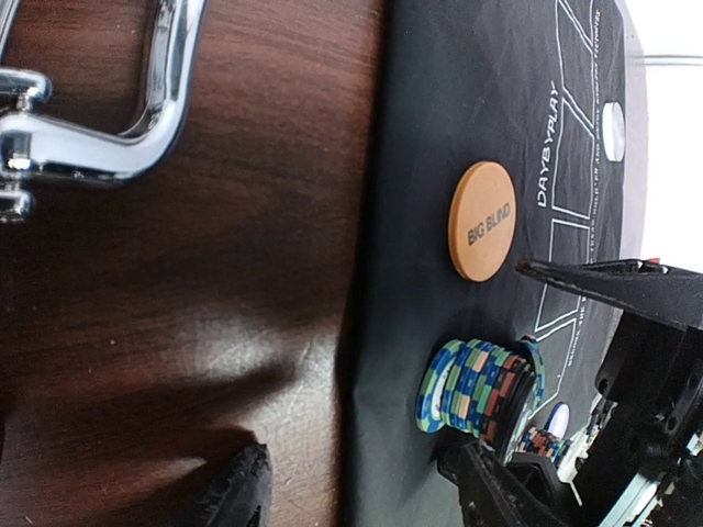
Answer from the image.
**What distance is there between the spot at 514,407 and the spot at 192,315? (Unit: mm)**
approx. 110 millimetres

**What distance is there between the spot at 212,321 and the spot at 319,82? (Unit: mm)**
approx. 65 millimetres

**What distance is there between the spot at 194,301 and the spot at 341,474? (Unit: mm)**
approx. 84 millimetres

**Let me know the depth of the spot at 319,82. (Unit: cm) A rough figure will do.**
approx. 9 centimetres

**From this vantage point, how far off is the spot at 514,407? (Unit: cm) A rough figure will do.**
approx. 12 centimetres

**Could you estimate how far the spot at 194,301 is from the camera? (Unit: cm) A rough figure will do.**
approx. 8 centimetres

